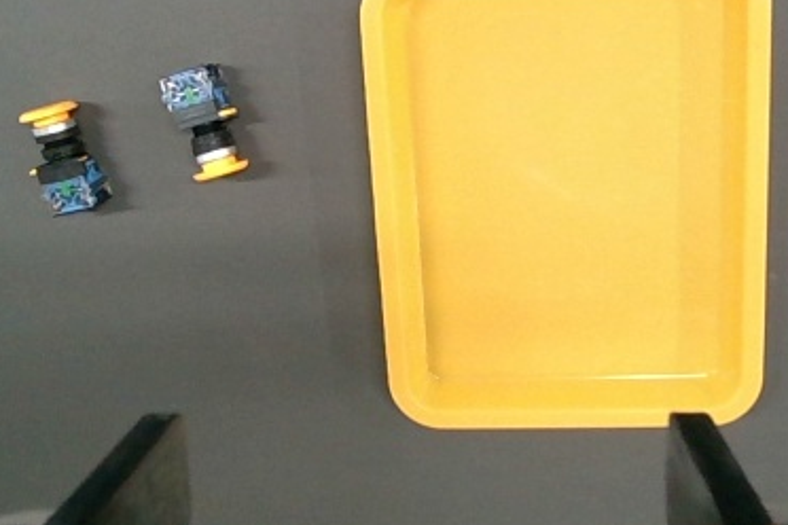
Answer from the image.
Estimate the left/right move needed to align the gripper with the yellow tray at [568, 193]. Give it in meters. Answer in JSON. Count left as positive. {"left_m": -0.087}
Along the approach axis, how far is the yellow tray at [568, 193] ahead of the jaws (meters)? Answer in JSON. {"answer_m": 0.417}
